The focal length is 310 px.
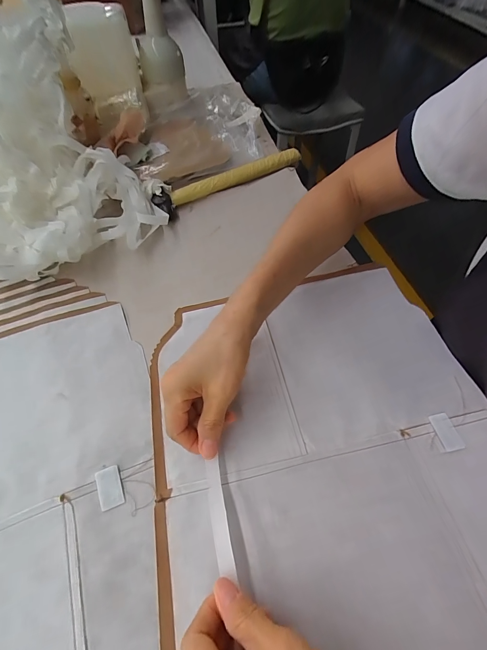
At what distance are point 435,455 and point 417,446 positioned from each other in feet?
0.05

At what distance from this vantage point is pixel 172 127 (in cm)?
61.8

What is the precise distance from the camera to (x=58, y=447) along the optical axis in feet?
0.96

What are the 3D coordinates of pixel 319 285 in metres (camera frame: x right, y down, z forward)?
(0.096, -0.051, 0.397)

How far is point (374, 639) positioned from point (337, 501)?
0.277ft

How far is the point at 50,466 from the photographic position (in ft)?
0.94

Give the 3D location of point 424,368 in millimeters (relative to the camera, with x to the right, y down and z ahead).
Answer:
(192, 46, 332)

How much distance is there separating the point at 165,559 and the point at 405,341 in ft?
1.03

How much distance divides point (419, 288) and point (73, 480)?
0.41 metres

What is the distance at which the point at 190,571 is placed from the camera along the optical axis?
9.65 inches

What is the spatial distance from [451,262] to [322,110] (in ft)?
3.16

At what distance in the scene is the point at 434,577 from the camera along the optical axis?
0.24 metres

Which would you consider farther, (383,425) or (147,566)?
(383,425)

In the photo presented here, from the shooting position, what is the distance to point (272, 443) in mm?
293

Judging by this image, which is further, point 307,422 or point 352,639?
point 307,422

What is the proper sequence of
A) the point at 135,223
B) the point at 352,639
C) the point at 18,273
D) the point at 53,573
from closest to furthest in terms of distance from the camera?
the point at 352,639, the point at 53,573, the point at 18,273, the point at 135,223

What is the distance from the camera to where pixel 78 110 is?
552 mm

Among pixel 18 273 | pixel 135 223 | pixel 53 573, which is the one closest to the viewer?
pixel 53 573

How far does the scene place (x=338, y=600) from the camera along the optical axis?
0.752ft

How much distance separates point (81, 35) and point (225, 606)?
0.79 meters

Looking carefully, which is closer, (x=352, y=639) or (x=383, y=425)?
(x=352, y=639)

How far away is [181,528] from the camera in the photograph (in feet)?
0.85

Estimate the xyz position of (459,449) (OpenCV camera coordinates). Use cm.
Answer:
(19.4, 11.1, 28.1)
